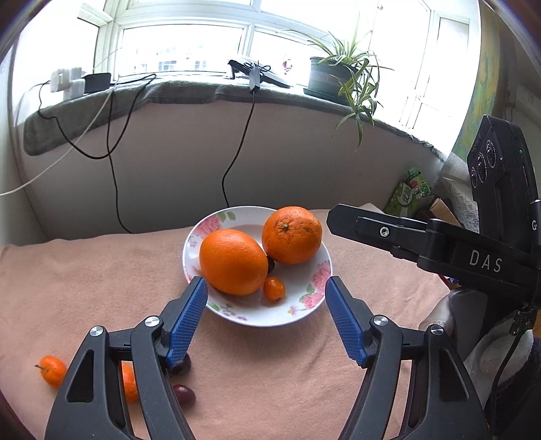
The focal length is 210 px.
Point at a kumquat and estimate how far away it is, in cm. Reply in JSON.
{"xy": [274, 288], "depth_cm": 21.6}
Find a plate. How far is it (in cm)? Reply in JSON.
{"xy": [298, 318], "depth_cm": 18.4}
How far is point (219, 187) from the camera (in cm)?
42.5
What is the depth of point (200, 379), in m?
0.146
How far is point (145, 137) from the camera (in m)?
0.296
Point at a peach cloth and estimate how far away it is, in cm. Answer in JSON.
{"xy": [271, 372], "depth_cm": 16.5}
